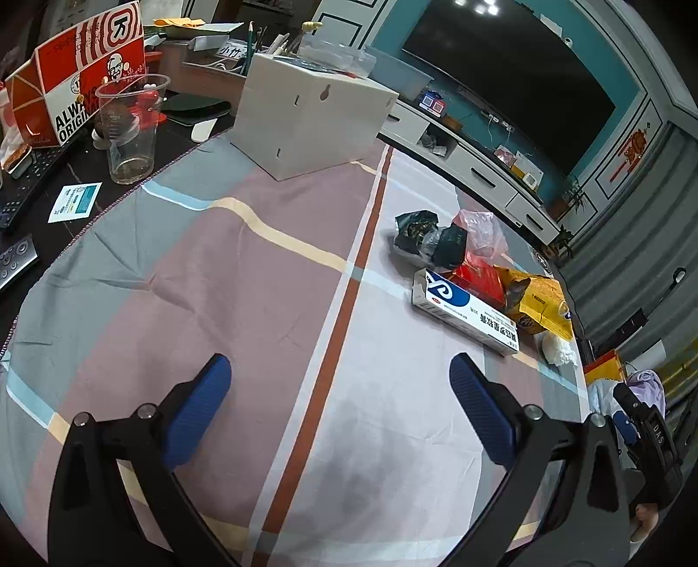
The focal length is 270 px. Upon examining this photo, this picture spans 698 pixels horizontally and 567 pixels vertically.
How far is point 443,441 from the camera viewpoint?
6.32 inches

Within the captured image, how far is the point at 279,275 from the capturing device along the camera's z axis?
191mm

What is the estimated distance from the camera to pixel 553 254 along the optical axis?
198.5 centimetres

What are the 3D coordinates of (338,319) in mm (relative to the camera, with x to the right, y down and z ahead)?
(0, 27, 191)

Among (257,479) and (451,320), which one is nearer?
(257,479)

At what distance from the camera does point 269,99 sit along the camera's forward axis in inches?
8.25

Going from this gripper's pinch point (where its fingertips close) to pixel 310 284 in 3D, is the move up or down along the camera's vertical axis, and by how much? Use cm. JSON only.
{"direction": "up", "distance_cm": 3.3}

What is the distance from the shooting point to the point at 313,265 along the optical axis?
21.1 cm

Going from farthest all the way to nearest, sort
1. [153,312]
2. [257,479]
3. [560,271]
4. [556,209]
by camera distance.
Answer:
[560,271]
[556,209]
[153,312]
[257,479]

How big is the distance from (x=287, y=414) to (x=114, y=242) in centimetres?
16.9

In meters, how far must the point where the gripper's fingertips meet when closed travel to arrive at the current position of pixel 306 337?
0.046

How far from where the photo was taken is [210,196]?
0.684 ft

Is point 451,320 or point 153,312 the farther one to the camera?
point 451,320

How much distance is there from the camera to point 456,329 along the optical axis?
238 mm

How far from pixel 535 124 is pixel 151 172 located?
2354 mm

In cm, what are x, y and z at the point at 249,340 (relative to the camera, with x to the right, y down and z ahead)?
(-5.4, 3.5, 15.2)

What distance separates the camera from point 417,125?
150.6 cm

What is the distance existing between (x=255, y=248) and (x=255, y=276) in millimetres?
26

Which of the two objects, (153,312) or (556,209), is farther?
(556,209)

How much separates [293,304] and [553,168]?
251.4cm

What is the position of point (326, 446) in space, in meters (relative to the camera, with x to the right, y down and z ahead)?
(-0.008, 0.094, 0.132)

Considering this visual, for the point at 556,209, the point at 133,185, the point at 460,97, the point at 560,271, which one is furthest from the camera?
the point at 560,271

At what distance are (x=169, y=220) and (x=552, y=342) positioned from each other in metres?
0.446

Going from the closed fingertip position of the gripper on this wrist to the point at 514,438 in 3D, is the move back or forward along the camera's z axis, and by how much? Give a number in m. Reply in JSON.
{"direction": "back", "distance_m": 0.075}

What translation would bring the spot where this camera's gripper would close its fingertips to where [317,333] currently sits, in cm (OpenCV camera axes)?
(-1.4, 0.0, 4.6)

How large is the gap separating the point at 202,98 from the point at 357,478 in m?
0.464

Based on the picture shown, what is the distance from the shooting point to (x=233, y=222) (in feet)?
0.629
